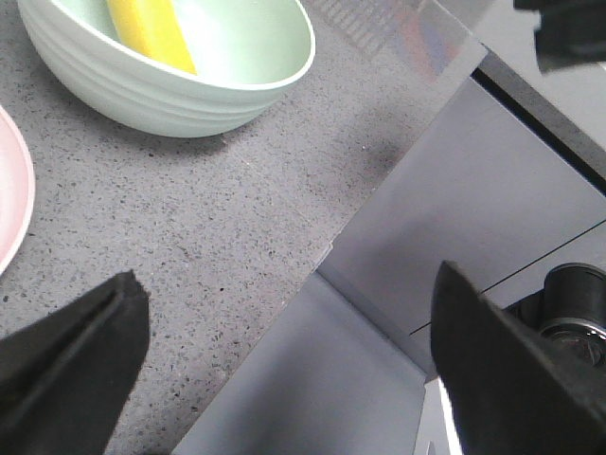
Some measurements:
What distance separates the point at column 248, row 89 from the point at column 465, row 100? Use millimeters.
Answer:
Best guess: 701 mm.
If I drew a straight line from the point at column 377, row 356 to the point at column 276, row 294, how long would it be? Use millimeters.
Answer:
About 1032 mm.
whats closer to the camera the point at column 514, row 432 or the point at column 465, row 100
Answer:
Closer: the point at column 514, row 432
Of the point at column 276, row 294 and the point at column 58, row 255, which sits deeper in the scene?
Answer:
The more distant is the point at column 276, row 294.
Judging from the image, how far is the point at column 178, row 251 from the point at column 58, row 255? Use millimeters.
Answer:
About 67 mm apart.
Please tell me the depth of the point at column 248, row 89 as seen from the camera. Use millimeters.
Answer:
Roughly 264 mm.
